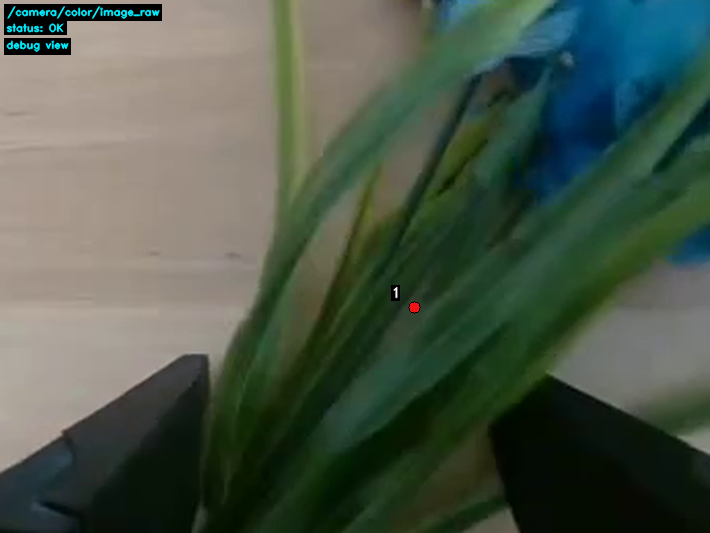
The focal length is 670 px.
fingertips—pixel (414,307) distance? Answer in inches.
approx. 0.7 in
